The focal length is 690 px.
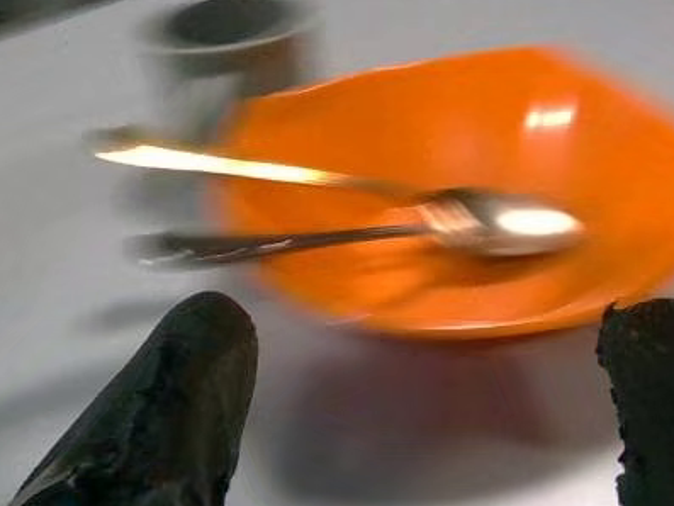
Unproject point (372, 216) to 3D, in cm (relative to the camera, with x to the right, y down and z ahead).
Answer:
(1.6, -1.6, 30.8)

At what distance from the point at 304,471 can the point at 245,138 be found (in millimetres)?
142

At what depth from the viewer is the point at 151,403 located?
7.1 cm

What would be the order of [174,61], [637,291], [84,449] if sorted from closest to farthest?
[84,449] < [637,291] < [174,61]

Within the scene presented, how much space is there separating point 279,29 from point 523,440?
21.5cm

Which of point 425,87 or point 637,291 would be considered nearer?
point 637,291

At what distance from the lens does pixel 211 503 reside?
0.259ft

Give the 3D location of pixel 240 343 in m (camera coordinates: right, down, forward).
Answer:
(-0.012, 0.012, 0.090)

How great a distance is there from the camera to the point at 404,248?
303mm

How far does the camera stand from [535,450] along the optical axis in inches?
8.60

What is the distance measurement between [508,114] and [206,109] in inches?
5.57

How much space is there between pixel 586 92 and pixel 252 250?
0.548ft

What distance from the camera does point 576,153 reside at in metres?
0.293

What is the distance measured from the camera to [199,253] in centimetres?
21.5

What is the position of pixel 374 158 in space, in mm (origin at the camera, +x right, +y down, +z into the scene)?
(17, -43, 319)

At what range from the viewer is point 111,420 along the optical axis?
0.224 ft

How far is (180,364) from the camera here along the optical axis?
0.073 m

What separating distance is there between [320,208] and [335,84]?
6.3 centimetres

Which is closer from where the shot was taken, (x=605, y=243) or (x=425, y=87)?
(x=605, y=243)

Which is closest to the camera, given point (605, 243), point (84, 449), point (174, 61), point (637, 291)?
point (84, 449)

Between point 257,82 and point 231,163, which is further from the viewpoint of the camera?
point 257,82

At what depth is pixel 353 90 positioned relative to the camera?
320 millimetres

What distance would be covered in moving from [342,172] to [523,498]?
161 mm
